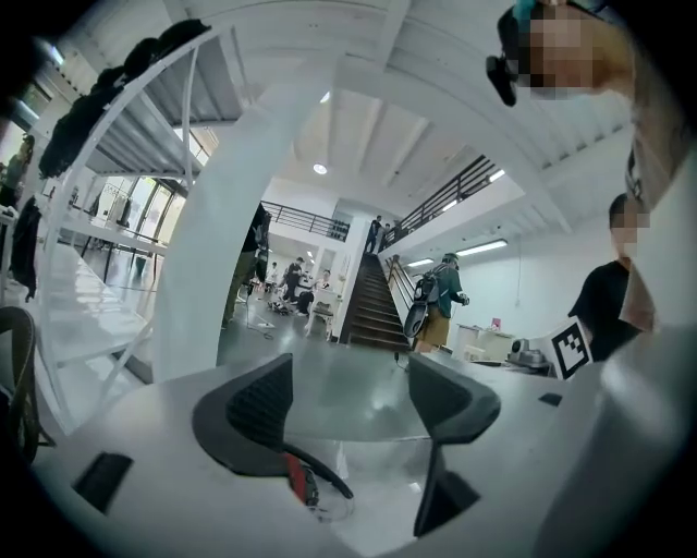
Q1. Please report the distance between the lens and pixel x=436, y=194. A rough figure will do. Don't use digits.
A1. three hundred forty-eight centimetres

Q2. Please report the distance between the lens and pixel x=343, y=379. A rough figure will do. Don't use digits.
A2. one hundred thirty-seven centimetres

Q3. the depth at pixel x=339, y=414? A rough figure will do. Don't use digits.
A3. eighty-eight centimetres

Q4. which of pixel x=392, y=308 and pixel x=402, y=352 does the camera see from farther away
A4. pixel x=392, y=308

